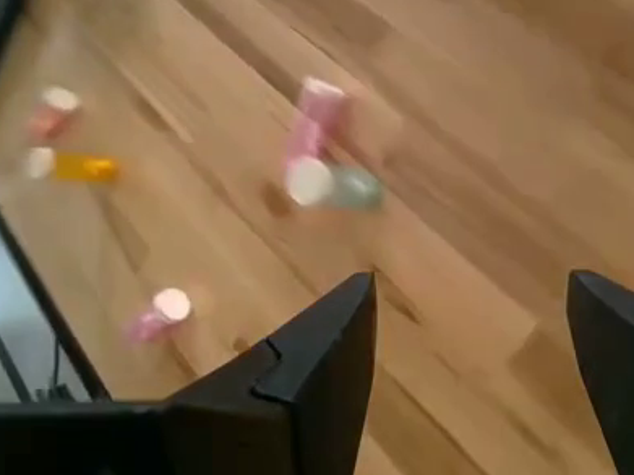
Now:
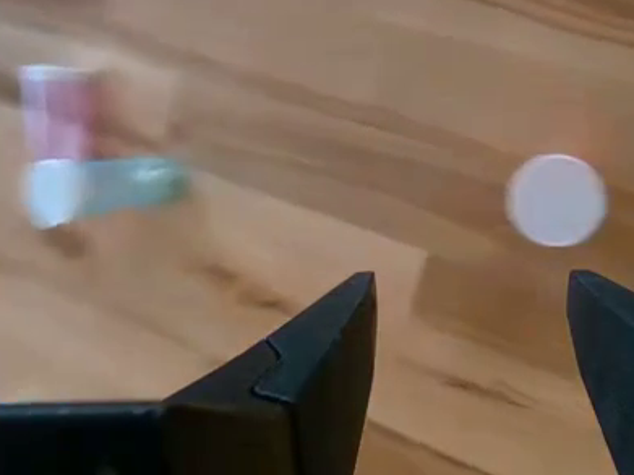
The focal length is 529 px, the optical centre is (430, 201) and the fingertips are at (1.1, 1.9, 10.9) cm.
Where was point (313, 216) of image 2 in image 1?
[462, 261]
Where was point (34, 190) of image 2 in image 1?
[293, 174]
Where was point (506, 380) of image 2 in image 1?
[562, 445]
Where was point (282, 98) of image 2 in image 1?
[475, 169]
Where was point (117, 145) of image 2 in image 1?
[342, 152]
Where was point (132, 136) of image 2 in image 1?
[355, 150]
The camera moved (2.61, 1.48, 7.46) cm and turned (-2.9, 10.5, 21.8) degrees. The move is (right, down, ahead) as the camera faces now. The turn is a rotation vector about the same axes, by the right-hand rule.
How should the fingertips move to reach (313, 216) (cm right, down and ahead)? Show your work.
In image 1: (462, 261)
Lens distortion: small
Without the rotation = (462, 261) rotated by (2.9, -10.5, -21.8) degrees = (382, 237)
Shift in x = 382 - 313 = 69 px
Pixels from centre = 382 - 430 = -48 px
Depth = (focal length × move right - pixels from centre × move ahead) / shift = (529 × 2.61 - (-48) × 7.46) / 69 = (1380.69 - (-358.08)) / 69 = 1738.77 / 69 = 25.2 cm
Right of the camera = (x - centre x) × depth / focal length = (313 - 430) × 25.2 / 529 = -5.6 cm
Down from the camera = (y - centre y) × depth / focal length = (216 - 201) × 25.2 / 529 = 0.7 cm
From the fingertips = (right, down, depth) - fingertips = (-5.6, 0.7, 25.2) - (1.1, 1.9, 10.9) = (-6.7, -1.2, 14.3) cm
Would closing now pinch that exact spot? no
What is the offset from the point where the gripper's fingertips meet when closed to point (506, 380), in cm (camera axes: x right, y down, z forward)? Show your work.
In image 1: (562, 445)
Lens distortion: small
Without the rotation = (562, 445) rotated by (2.9, -10.5, -21.8) degrees = (534, 360)
Shift in x = 534 - 506 = 28 px
Pixels from centre = 534 - 430 = 104 px
Depth = (focal length × move right - pixels from centre × move ahead) / shift = (529 × 2.61 - 104 × 7.46) / 28 = (1380.69 - 775.84) / 28 = 604.85 / 28 = 21.6 cm
Right of the camera = (x - centre x) × depth / focal length = (506 - 430) × 21.6 / 529 = 3.1 cm
Down from the camera = (y - centre y) × depth / focal length = (380 - 201) × 21.6 / 529 = 7.3 cm
From the fingertips = (right, down, depth) - fingertips = (3.1, 7.3, 21.6) - (1.1, 1.9, 10.9) = (2.0, 5.4, 10.7) cm
Would closing now pinch that exact spot? no
